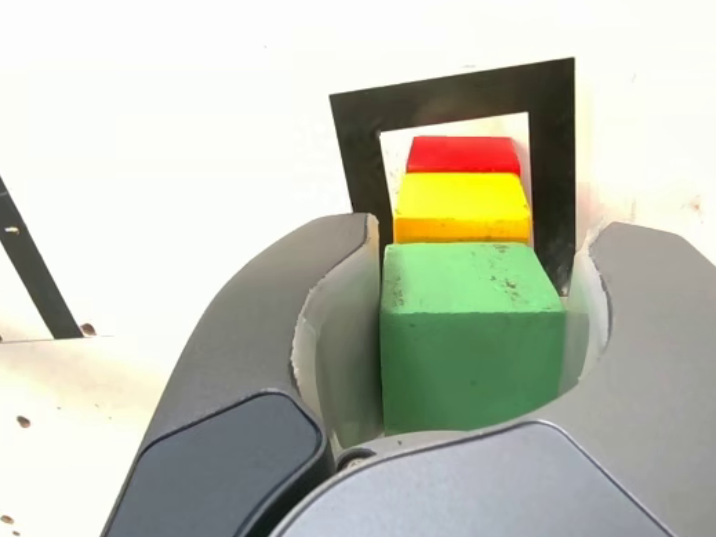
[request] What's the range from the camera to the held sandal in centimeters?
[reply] not in view
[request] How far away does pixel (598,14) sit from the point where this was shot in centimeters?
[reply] ~19.4 cm
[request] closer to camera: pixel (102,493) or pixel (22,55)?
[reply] pixel (22,55)
